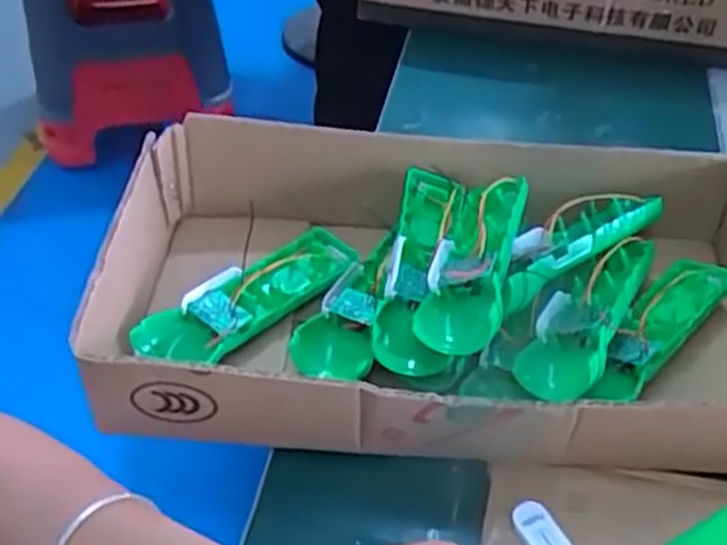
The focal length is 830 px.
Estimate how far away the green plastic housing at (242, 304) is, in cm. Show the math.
Endpoints: (144, 358), (346, 243)
Physical size ~ 15.1 cm
Size in pixels = sqrt((346 - 144)**2 + (358 - 243)**2) = 232 px
Distance from the camera = focal length * physical size / size in pixels = 830 * 15.1 / 232 = 54.0 cm
